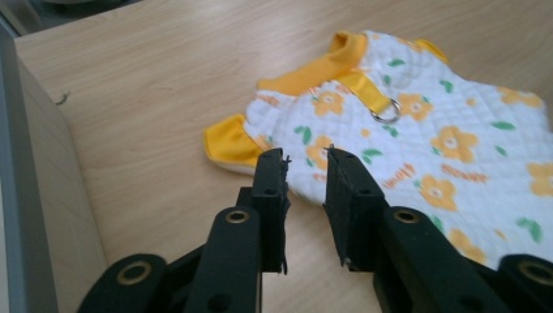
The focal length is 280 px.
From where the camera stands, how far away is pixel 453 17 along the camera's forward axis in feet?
1.09

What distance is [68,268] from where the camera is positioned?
0.12 meters

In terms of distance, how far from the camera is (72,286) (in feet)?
0.40

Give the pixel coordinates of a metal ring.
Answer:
(386,111)

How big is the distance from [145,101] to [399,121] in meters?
0.22

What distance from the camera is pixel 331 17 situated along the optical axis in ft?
1.10

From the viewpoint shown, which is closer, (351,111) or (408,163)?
(408,163)

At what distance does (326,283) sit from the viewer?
16.8 centimetres

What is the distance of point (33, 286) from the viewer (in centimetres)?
9.1

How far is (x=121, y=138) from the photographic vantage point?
23.5 centimetres

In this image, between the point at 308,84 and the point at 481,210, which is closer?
the point at 481,210

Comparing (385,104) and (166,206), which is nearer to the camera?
(166,206)

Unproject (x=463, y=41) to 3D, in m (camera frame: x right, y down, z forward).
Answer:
(0.203, -0.126, 0.305)

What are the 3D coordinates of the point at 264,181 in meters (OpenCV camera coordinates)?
(-0.004, 0.007, 0.083)

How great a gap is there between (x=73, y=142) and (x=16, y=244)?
16.6cm

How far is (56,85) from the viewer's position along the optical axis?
0.28m

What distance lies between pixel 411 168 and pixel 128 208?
0.20 metres

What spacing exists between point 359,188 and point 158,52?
296mm
